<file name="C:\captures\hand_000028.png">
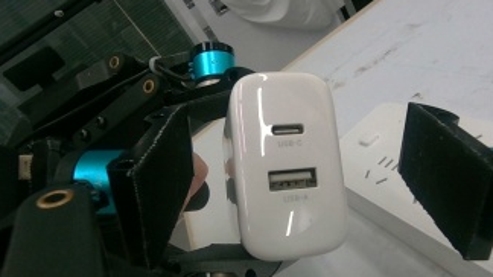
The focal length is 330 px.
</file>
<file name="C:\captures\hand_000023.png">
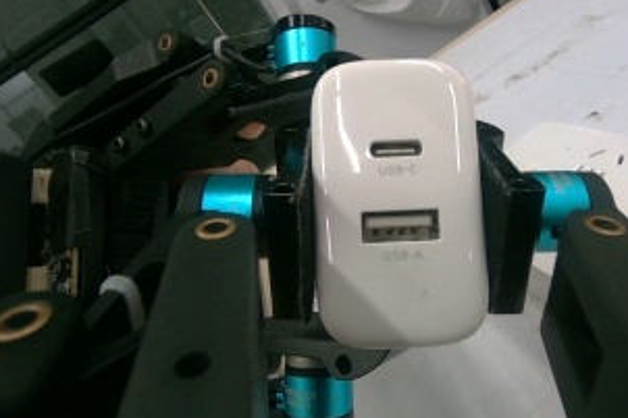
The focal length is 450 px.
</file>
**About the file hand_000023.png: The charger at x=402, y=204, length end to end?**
close to 53 millimetres

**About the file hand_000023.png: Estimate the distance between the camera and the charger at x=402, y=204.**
Approximately 84 millimetres.

